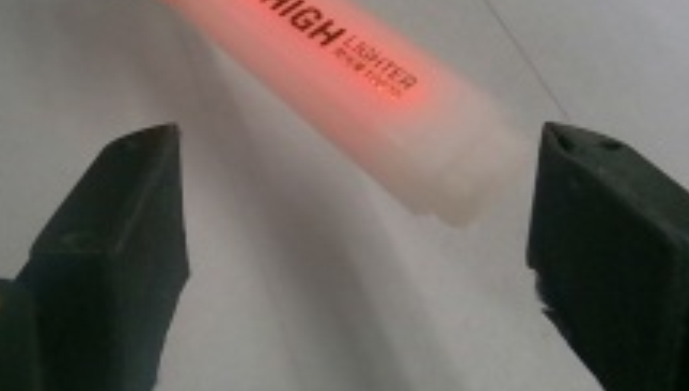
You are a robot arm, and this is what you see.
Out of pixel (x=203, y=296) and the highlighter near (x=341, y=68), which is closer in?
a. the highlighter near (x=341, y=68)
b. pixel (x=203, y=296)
a
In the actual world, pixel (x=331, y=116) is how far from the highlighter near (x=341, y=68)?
0.9 cm
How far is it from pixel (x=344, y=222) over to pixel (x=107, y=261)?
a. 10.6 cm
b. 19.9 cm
a
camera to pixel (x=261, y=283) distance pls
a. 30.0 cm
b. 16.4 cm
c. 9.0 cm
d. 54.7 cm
b
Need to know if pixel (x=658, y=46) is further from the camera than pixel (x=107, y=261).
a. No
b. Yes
b
